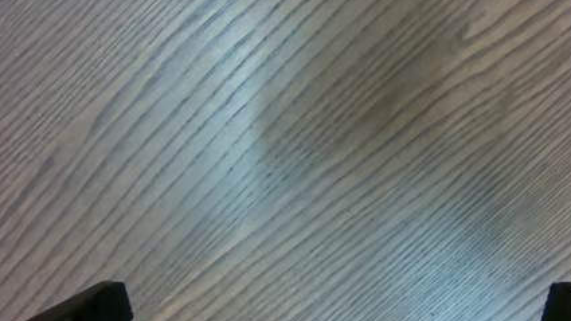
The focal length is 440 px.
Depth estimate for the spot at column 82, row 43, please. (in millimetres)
273 mm
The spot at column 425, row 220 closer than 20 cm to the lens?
no
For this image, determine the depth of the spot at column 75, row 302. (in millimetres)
85 mm
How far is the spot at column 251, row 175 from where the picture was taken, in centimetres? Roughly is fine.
29 cm
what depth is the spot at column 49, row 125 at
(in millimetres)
286 mm
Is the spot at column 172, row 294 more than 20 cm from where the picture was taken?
yes
